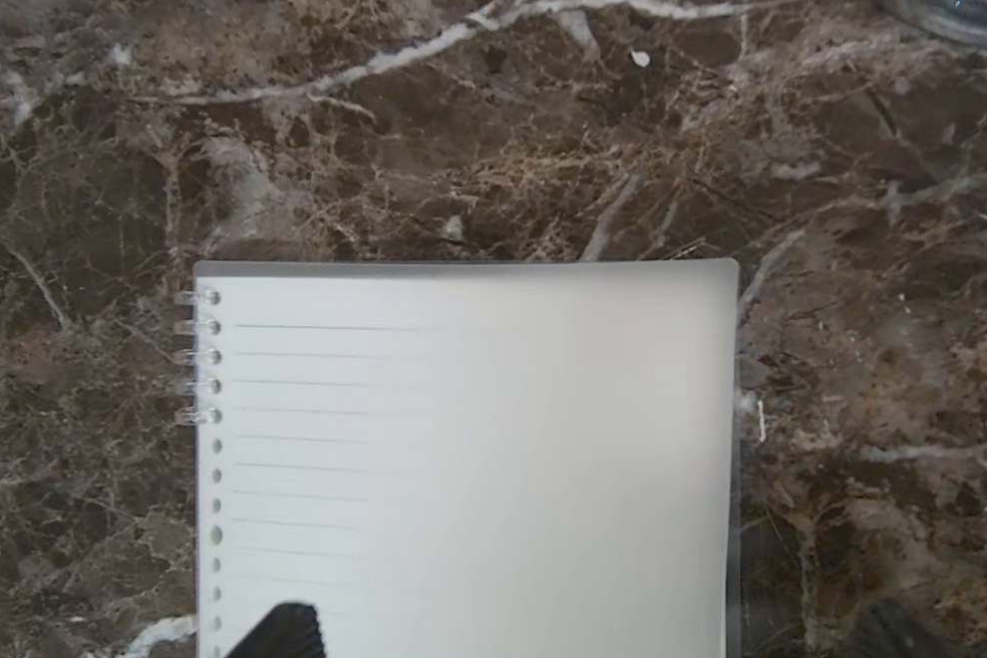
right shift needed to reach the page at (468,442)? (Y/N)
N
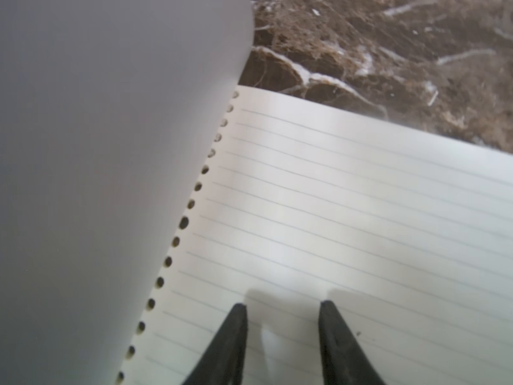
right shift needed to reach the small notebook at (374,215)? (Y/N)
Y
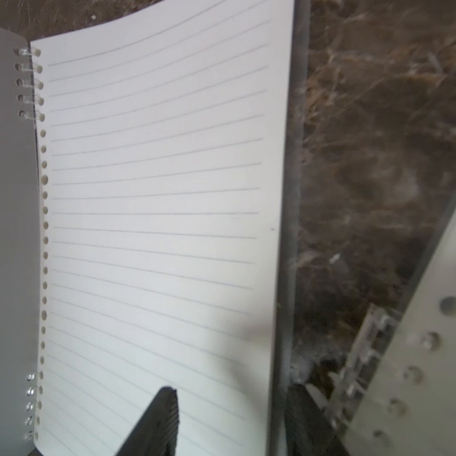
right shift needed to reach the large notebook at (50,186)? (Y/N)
N
